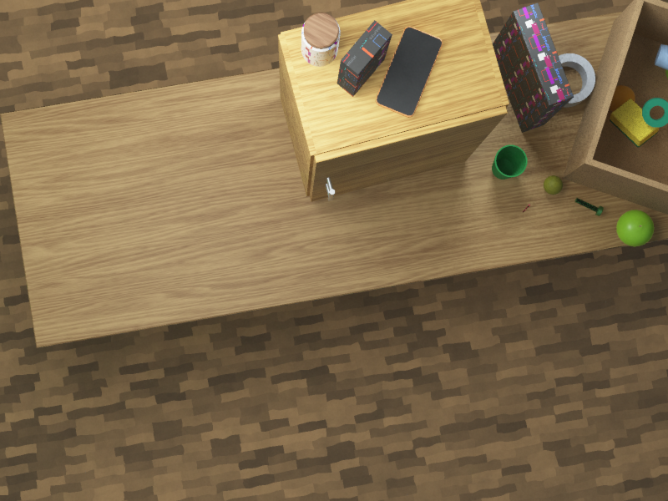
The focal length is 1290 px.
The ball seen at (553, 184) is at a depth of 2.8 m.
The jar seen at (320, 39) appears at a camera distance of 2.2 m.
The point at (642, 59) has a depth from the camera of 2.9 m.
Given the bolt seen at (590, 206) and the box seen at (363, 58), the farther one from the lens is the bolt.
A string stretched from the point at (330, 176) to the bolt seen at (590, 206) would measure 0.7 m.
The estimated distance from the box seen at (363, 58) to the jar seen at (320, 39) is 0.1 m.
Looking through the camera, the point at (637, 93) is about 2.9 m away.
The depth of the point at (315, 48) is 2.2 m.
